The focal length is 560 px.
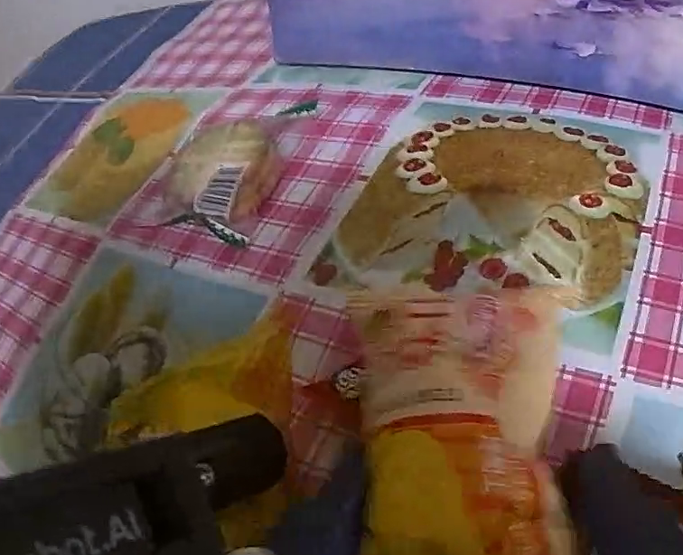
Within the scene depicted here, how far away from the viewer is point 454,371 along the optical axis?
0.383ft

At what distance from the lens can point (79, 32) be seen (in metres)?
0.58

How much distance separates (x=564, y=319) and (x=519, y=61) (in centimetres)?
14.1

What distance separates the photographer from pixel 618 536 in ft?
0.24

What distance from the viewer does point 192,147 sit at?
257mm

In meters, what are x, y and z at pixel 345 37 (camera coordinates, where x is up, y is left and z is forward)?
(0.133, 0.003, 0.291)

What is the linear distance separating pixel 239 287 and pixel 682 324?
0.535 feet

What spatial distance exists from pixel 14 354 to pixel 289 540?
0.23 metres

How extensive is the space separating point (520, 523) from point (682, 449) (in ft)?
0.23

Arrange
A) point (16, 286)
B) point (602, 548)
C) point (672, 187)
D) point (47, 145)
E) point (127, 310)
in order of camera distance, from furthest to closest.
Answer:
point (47, 145) → point (16, 286) → point (127, 310) → point (672, 187) → point (602, 548)

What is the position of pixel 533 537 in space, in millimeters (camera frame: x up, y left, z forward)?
(-49, -34, 90)

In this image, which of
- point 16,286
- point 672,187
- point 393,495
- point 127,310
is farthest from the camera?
point 16,286

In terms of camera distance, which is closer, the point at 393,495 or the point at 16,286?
the point at 393,495

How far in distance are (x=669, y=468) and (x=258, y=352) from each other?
0.12m

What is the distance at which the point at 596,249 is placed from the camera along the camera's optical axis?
0.18 metres

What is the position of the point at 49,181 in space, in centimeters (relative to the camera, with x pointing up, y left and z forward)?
(6.7, 20.6, 34.3)

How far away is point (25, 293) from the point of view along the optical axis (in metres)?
0.27

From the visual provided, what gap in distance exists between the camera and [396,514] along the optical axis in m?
0.10

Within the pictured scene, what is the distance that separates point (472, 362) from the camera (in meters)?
0.12

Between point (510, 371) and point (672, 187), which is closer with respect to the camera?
point (510, 371)

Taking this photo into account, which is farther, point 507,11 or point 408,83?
point 408,83

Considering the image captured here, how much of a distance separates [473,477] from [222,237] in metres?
0.16

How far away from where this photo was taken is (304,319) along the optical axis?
0.20 metres
